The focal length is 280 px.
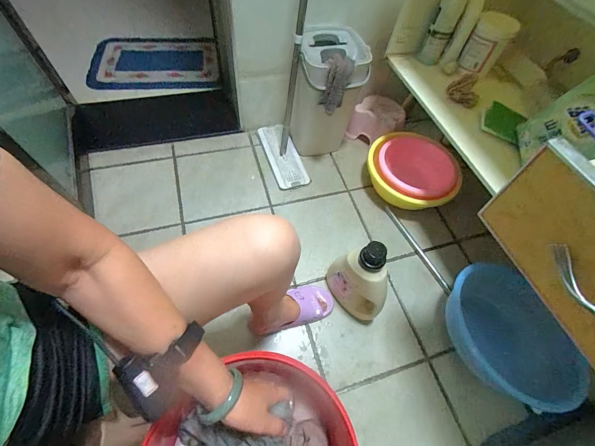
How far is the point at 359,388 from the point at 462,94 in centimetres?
83.9

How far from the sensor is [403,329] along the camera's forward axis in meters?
0.84

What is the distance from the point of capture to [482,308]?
30.40 inches

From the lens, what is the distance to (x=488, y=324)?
751 mm

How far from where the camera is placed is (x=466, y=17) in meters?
0.75

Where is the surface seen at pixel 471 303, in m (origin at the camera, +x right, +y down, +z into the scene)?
(0.488, 0.227, 0.790)

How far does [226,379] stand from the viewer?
1.162 ft

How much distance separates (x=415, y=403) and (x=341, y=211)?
61.2 cm

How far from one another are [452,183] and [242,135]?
814mm

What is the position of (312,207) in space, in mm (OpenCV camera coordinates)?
(55, -58, 1039)

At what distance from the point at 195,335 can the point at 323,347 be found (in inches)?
20.50

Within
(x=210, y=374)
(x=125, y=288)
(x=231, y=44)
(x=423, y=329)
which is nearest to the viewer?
(x=125, y=288)

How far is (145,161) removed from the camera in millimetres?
1050

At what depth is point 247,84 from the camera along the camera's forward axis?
107.8cm

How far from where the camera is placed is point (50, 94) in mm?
969

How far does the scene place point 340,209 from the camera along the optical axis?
1.03 metres

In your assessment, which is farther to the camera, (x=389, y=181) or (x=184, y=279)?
(x=389, y=181)

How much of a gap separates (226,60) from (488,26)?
34.38 inches

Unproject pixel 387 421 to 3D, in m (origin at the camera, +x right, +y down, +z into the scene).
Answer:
(0.229, 0.503, 0.712)

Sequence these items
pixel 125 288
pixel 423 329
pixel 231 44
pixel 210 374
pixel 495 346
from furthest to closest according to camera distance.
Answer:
pixel 231 44 → pixel 423 329 → pixel 495 346 → pixel 210 374 → pixel 125 288

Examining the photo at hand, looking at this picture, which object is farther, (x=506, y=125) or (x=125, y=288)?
(x=506, y=125)

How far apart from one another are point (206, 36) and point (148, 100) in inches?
16.35
